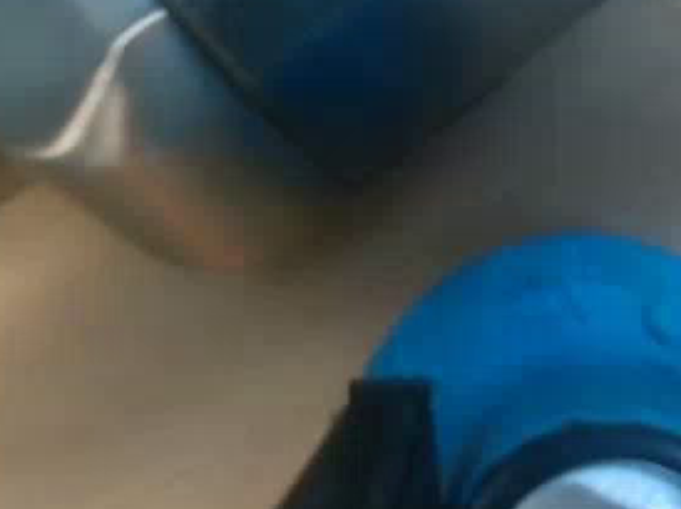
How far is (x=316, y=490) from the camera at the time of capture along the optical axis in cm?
10.0

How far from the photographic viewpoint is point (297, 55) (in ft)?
0.47

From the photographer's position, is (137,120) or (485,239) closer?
(137,120)

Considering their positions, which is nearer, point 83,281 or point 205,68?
point 205,68

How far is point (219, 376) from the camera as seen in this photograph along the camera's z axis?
0.19 meters

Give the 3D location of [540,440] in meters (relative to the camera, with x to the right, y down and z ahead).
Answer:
(0.014, 0.014, 0.110)

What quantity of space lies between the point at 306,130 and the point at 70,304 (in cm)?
5.4

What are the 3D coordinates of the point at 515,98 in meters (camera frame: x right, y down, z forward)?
(0.022, -0.020, 0.187)

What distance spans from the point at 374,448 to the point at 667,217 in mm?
89

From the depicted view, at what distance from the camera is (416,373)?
0.458 ft

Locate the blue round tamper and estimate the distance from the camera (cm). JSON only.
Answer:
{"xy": [572, 326], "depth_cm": 13.7}

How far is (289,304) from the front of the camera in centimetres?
19.0

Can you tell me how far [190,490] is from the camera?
0.627 feet

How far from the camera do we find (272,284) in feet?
0.62

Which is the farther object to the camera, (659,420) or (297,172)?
(297,172)

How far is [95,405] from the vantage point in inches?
7.60

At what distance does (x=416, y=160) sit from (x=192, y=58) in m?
0.05
